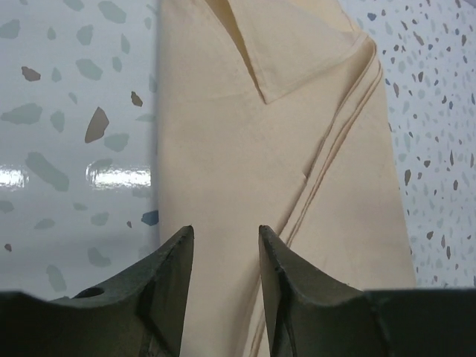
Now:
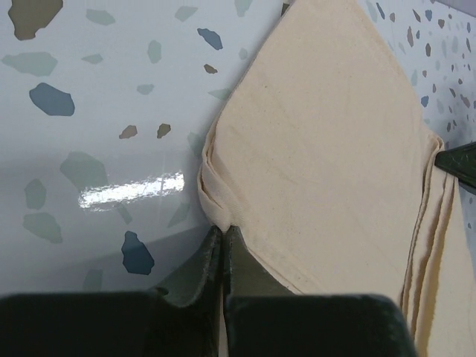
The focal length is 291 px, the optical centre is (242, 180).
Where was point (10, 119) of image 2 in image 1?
out of view
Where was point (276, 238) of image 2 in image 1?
[219, 23]
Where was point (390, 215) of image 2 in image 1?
[320, 67]
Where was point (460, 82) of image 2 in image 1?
[413, 21]
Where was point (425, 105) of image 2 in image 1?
[371, 20]
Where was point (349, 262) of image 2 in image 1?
[277, 75]
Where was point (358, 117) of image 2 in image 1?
out of view
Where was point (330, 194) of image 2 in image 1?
[267, 23]
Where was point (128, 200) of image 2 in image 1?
out of view
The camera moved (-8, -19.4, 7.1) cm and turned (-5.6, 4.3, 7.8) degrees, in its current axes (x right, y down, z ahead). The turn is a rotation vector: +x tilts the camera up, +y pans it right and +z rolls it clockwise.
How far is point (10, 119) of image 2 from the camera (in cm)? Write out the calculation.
Match in image 1: out of view, so can't triangulate
Depth ≈ 10.7 cm
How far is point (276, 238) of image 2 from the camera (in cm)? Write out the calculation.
Match in image 1: (219, 23)
Lens distortion: small
With the camera's turn undone = (219, 23) rotated by (5.6, -4.3, -7.8) degrees = (170, -11)
Parallax in y = -11 - 238 = -249 px
Pixels from centre = -11 - 180 = -191 px
Depth = (focal length · move down - pixels from centre · move ahead) / parallax = (291 · (-19.4) - (-191) · 7.1) / (-249) = (-5645.4 - (-1356.1)) / (-249) = -4289.3 / (-249) = 17.2 cm
